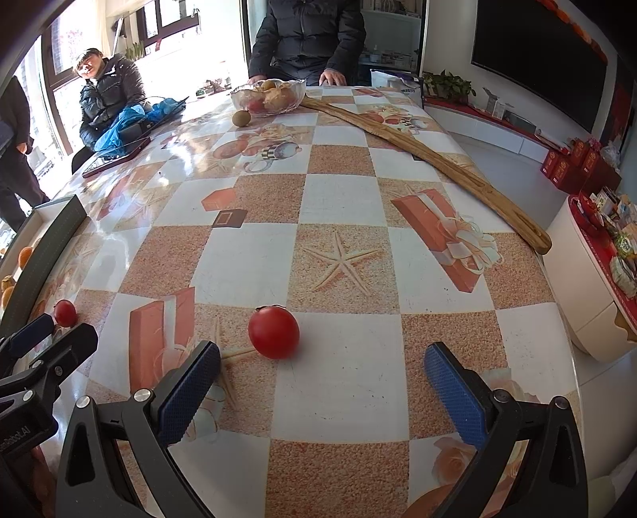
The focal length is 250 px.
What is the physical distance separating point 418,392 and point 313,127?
305mm

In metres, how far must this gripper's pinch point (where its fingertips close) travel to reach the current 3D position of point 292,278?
0.039

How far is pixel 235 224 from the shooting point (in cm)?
16.7

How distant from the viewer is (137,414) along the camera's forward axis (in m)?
0.052

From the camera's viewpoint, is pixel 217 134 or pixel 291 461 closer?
pixel 291 461

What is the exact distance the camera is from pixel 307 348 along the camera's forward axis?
11.5 centimetres

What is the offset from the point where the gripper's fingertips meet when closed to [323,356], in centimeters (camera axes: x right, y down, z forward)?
(0.0, 0.3, -1.7)

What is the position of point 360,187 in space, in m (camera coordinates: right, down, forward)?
(0.032, -0.070, 0.192)

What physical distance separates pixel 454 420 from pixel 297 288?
0.102m

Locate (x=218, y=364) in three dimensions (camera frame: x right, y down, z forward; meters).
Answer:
(-0.050, 0.044, 0.105)

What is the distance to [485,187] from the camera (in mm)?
177

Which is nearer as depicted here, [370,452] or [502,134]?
[370,452]

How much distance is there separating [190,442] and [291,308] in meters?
0.089

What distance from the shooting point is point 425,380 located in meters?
0.103

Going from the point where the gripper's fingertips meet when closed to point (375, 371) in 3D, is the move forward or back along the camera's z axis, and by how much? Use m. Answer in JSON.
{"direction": "back", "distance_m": 0.022}

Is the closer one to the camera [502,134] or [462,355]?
[462,355]

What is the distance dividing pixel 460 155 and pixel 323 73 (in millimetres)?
911

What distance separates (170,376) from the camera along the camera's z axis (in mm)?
75

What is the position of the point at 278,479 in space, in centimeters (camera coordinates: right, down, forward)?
(-1.8, 8.8, 7.7)

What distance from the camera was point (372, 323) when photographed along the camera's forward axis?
12.2cm

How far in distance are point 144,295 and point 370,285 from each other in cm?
14.4

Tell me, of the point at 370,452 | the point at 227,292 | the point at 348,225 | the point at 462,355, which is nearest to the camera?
the point at 370,452

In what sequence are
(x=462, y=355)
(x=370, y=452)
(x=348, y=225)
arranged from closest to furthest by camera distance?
1. (x=370, y=452)
2. (x=462, y=355)
3. (x=348, y=225)

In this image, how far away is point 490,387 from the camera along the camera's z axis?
0.313 ft

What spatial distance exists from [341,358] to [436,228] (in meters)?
0.116

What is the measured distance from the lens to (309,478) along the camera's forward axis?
0.077 meters

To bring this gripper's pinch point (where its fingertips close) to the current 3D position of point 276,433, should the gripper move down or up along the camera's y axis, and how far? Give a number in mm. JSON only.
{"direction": "down", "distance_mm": 34}
